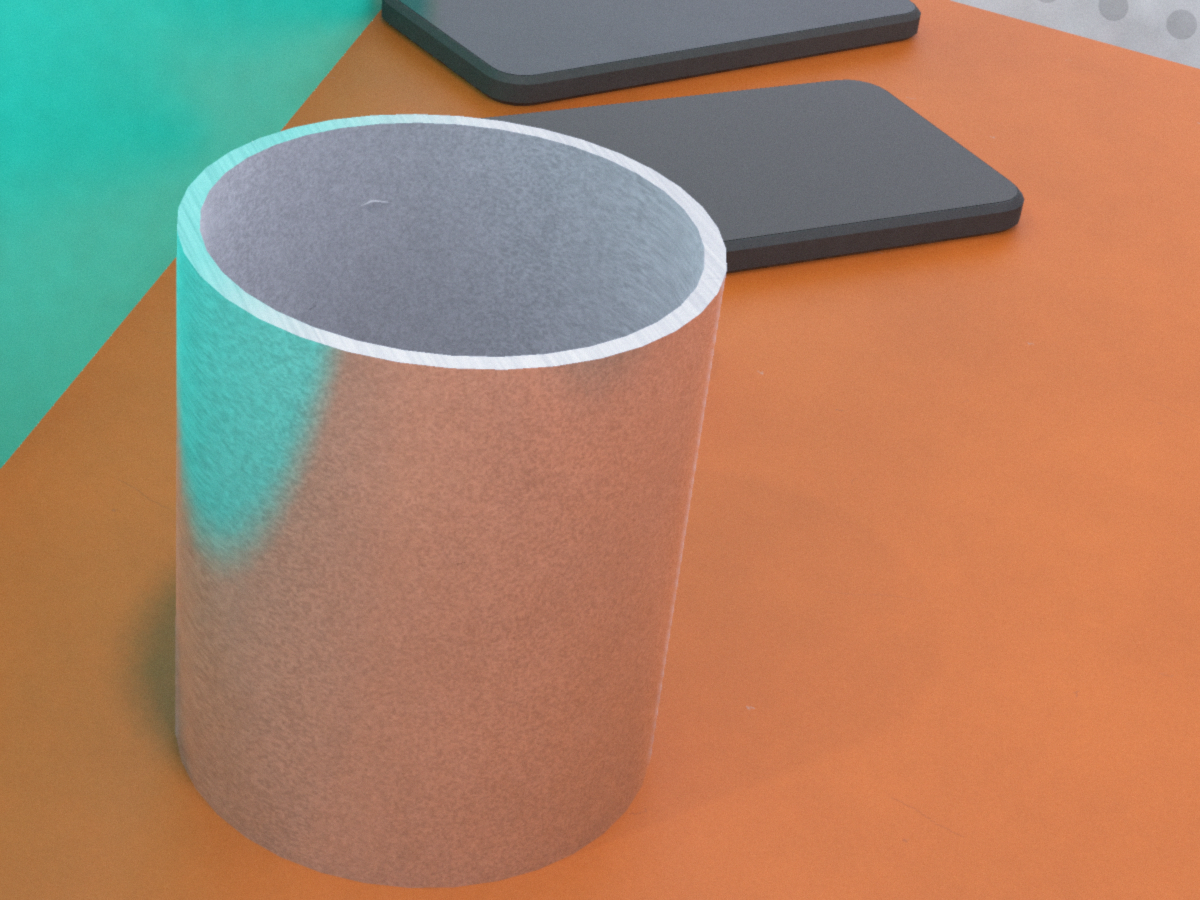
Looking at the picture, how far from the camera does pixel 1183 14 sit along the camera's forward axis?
2.698 ft

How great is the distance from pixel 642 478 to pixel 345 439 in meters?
0.04

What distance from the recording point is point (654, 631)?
315mm

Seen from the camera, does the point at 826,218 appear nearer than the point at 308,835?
No

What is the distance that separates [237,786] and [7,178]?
0.12 m

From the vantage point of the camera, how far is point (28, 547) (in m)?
0.37

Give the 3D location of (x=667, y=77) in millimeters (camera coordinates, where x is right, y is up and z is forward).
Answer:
(18, 98, 571)

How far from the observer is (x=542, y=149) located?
0.33 metres

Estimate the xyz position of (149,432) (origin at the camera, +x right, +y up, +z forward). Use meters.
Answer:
(-0.084, 0.003, 0.407)

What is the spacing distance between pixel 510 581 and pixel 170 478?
5.00 inches

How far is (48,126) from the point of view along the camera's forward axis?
0.38 metres

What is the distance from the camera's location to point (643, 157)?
0.51 meters

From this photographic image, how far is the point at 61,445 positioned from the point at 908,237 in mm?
205

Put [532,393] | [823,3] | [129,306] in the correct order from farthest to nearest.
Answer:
[823,3]
[129,306]
[532,393]

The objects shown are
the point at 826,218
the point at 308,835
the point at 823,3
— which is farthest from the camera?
the point at 823,3

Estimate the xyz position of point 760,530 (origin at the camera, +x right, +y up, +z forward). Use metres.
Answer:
(0.030, -0.015, 0.401)

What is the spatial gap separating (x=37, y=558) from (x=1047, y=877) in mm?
175

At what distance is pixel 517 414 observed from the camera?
0.27 m

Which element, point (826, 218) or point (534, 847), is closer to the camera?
point (534, 847)

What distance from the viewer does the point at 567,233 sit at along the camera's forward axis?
33.3cm

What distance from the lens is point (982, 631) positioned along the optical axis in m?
0.38

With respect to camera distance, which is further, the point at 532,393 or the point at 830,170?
the point at 830,170

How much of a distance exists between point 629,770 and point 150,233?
17.9 cm
